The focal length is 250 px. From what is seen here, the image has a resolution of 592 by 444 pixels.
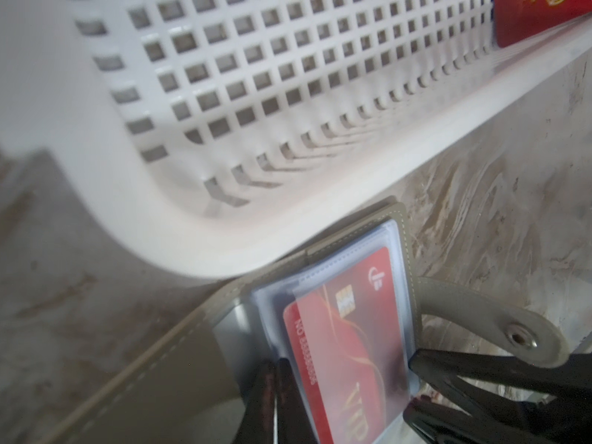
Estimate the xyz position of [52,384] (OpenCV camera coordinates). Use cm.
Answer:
(-6.4, 4.0, 5.8)

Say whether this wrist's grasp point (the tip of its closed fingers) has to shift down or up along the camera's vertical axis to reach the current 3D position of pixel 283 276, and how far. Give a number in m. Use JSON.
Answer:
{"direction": "up", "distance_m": 0.035}

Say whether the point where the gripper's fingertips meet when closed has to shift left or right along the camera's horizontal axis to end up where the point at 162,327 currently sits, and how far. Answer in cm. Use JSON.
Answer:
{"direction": "left", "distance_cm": 3.3}

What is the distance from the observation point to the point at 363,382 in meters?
0.11

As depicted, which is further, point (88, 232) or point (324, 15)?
point (324, 15)

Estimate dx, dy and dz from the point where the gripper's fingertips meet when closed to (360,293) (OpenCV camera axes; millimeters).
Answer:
(34, -26, 12)

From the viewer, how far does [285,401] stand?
69 mm

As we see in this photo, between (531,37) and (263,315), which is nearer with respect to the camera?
(263,315)

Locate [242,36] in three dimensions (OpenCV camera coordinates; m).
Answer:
(-0.017, -0.052, 0.076)

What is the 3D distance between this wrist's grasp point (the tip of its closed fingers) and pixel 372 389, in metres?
0.05

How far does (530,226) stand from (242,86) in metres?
0.24

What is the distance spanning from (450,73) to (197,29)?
12.4cm

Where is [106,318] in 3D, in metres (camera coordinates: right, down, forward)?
(-0.053, 0.025, 0.064)

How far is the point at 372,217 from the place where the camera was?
113mm

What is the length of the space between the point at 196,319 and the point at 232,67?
0.07m

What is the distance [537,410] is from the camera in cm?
11.0

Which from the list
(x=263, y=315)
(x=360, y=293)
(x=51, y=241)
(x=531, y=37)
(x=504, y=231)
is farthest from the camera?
(x=504, y=231)

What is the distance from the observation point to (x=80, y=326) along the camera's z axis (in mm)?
61

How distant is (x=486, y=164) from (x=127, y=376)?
8.11 inches

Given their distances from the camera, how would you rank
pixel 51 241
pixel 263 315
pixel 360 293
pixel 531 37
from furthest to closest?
pixel 531 37, pixel 360 293, pixel 263 315, pixel 51 241

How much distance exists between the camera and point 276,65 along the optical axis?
8.3cm

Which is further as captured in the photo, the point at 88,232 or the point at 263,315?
the point at 263,315

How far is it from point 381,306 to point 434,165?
7.5cm

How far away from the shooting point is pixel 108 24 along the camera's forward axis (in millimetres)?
58

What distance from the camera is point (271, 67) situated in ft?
0.27

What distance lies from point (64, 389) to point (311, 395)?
77 millimetres

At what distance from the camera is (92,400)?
2.50 inches
